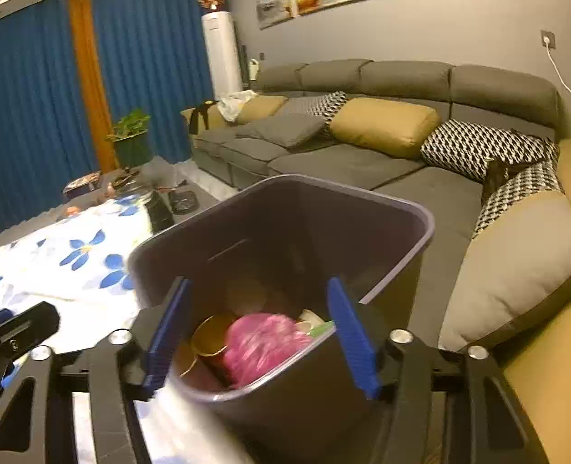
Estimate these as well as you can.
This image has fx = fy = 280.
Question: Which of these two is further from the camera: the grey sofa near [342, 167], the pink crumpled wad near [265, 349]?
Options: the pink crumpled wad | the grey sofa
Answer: the grey sofa

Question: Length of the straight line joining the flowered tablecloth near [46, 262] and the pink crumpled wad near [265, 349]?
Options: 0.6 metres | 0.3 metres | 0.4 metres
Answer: 0.4 metres

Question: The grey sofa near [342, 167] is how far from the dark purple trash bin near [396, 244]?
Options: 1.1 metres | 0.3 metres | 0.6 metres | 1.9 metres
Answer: 1.1 metres

